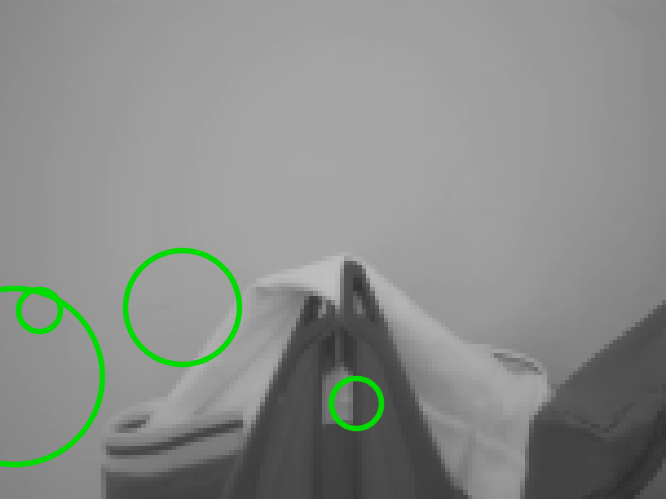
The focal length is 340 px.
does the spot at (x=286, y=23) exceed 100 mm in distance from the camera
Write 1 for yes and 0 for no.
1
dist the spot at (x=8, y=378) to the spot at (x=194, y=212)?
172 mm
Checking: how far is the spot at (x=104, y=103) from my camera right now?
240 mm
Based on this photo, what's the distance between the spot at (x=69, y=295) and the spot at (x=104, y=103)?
140 mm
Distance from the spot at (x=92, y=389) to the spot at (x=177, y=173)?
169 mm
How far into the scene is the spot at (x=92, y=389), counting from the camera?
242 mm
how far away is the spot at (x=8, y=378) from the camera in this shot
225 mm
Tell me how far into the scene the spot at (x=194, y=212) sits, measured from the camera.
242 mm
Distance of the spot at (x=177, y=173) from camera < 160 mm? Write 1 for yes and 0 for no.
0
